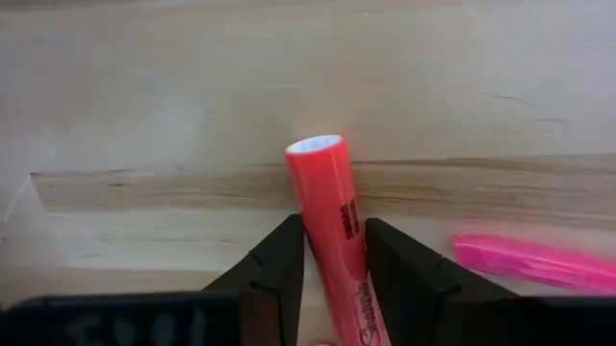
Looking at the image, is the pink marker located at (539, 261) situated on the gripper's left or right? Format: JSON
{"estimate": "right"}
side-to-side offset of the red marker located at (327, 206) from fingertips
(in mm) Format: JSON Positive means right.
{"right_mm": -5}
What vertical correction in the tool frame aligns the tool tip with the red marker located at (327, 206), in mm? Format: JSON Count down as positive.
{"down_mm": -15}
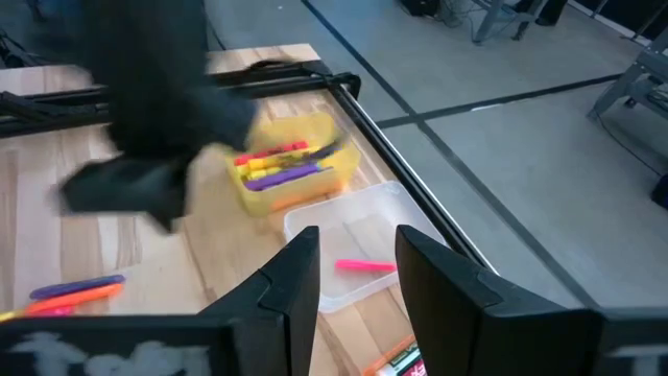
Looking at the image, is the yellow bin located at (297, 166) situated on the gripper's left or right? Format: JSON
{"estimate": "left"}
